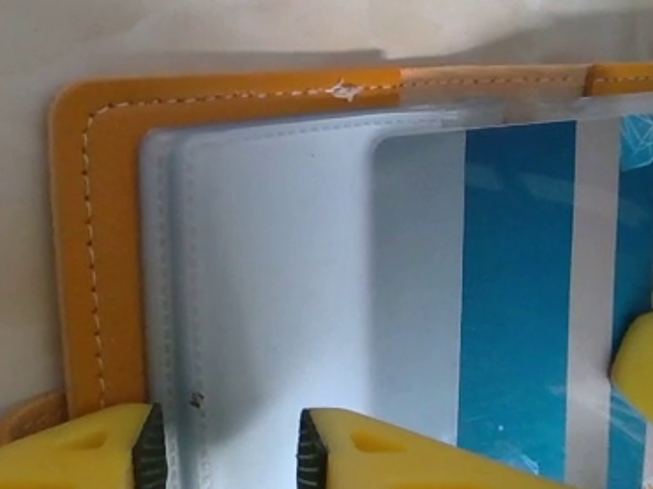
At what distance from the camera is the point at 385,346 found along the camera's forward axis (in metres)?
0.114

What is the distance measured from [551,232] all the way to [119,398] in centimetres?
7.7

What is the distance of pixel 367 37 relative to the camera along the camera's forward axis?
0.111 metres

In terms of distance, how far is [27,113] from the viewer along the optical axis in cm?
7.8

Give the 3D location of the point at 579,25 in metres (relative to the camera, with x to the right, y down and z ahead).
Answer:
(0.052, -0.045, 0.148)

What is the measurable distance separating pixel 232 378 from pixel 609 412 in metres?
0.081

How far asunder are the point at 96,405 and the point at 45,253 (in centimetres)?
2.1

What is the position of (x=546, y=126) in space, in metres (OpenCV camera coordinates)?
(0.036, -0.020, 0.119)

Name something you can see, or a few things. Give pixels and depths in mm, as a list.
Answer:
- orange card holder (96, 269): 85 mm

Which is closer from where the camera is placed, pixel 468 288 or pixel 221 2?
pixel 221 2

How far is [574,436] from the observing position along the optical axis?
0.141 m

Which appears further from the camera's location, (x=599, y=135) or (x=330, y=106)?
(x=599, y=135)

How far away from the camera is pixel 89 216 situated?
83mm

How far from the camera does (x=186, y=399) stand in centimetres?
9.6

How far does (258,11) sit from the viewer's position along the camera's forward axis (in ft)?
0.315

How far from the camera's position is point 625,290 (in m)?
0.137

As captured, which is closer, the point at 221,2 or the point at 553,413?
the point at 221,2
